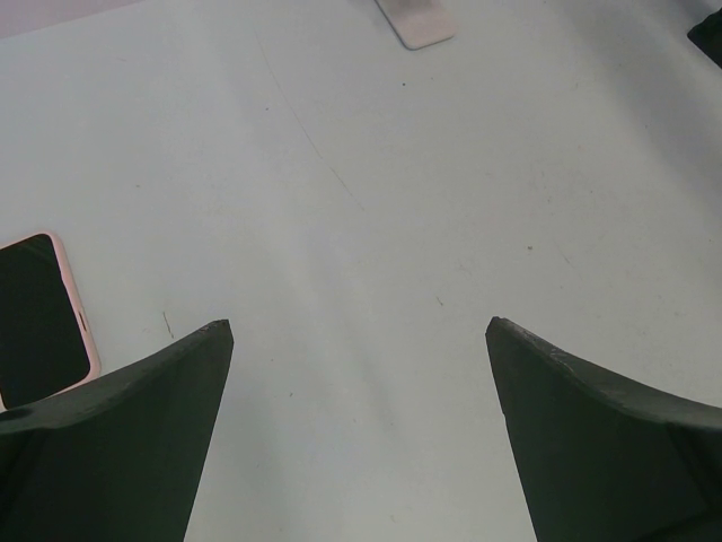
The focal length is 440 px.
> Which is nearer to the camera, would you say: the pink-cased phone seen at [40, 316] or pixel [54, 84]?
The pink-cased phone seen at [40, 316] is the nearer one.
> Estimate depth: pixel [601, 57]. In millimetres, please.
I'd estimate 503 millimetres.
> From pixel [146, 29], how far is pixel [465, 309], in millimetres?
Around 467 millimetres, point to point.
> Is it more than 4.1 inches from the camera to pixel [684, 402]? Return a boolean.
False
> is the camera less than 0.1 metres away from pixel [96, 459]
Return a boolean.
True
